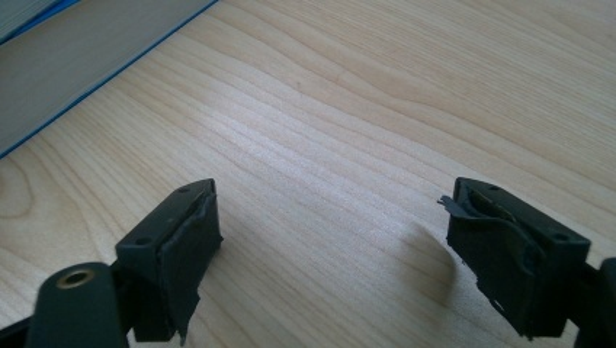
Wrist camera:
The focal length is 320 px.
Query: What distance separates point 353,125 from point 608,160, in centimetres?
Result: Approximately 10.4 centimetres.
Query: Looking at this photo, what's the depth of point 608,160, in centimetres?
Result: Approximately 12.7 centimetres.
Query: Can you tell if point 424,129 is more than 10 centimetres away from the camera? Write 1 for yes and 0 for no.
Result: 1
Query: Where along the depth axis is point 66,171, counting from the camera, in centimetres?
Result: Approximately 11.3 centimetres.
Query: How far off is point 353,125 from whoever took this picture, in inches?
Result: Approximately 5.1 inches.
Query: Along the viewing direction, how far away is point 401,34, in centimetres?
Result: Approximately 16.1 centimetres.
